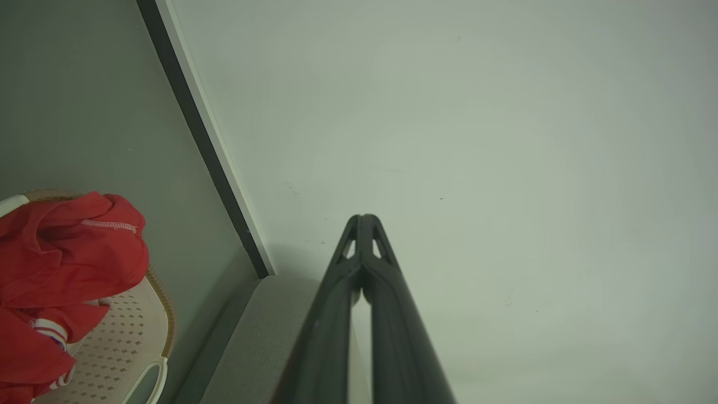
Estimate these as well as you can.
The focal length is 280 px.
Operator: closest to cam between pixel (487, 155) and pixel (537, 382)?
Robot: Between pixel (487, 155) and pixel (537, 382), the one more in the foreground is pixel (487, 155).
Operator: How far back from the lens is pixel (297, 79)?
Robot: The estimated depth of pixel (297, 79) from the camera is 0.567 m.
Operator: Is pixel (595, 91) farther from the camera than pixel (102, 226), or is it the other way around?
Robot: Of pixel (595, 91) and pixel (102, 226), the more remote from the camera is pixel (595, 91).
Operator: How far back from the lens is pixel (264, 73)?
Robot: The depth of pixel (264, 73) is 0.565 m.
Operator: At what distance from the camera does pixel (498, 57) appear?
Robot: In camera coordinates, pixel (498, 57) has a depth of 0.525 m.
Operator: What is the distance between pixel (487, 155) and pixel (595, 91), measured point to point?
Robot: A string stretched from pixel (487, 155) to pixel (595, 91) would measure 0.241 m.
